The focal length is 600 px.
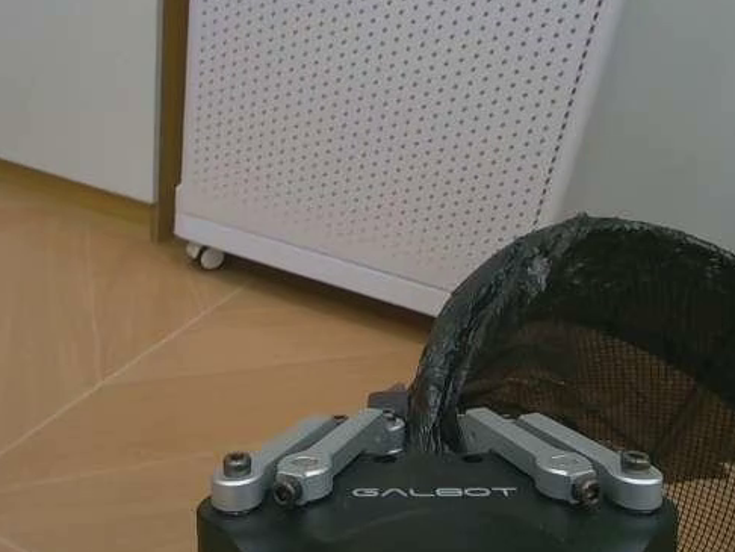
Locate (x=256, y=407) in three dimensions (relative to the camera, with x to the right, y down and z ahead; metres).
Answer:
(-0.125, 0.149, 0.677)

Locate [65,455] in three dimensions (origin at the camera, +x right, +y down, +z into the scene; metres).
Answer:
(-0.280, 0.168, 0.562)

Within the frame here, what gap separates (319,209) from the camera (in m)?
0.828

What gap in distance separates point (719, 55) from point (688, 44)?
56 millimetres

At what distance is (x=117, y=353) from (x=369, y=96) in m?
0.442

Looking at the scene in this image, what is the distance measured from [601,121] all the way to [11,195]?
3.587 feet

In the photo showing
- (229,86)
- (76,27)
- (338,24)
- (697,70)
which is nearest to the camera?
(338,24)

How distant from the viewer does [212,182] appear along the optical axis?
2.845 feet

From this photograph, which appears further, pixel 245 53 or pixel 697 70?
pixel 697 70

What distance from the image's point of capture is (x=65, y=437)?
582mm

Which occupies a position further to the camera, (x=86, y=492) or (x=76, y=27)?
(x=76, y=27)

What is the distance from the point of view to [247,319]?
0.840 metres

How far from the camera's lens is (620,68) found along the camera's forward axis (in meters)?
1.101

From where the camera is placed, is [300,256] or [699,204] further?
[699,204]

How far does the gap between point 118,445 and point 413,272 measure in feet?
1.372

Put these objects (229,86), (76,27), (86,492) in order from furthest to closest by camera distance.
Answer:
(76,27) → (229,86) → (86,492)

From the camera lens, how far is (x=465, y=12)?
678mm

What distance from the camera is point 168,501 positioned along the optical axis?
53.4 centimetres

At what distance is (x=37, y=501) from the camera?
1.675ft

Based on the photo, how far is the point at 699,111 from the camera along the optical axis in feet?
3.561

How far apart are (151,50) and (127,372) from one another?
1.563ft

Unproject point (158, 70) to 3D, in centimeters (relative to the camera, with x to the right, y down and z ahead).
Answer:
(-31.1, -30.5, 88.5)

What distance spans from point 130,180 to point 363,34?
0.471m
